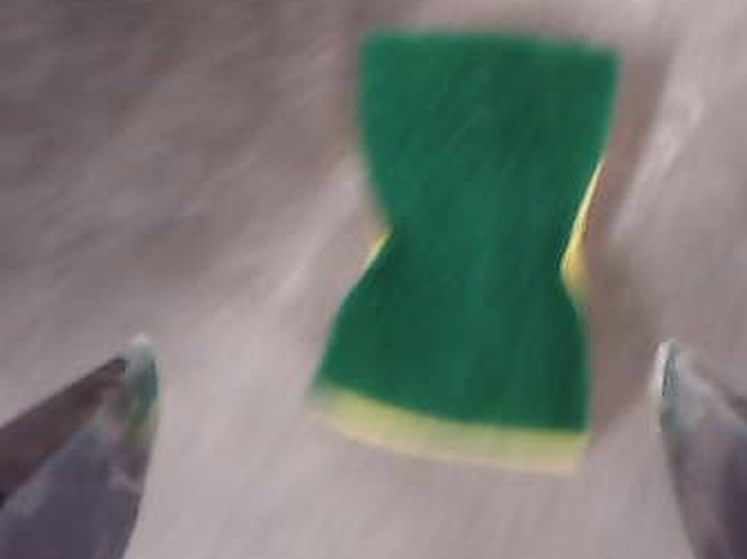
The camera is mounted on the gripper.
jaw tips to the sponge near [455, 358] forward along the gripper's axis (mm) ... 97
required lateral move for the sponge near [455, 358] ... right
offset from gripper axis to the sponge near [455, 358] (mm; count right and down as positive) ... 11, 57
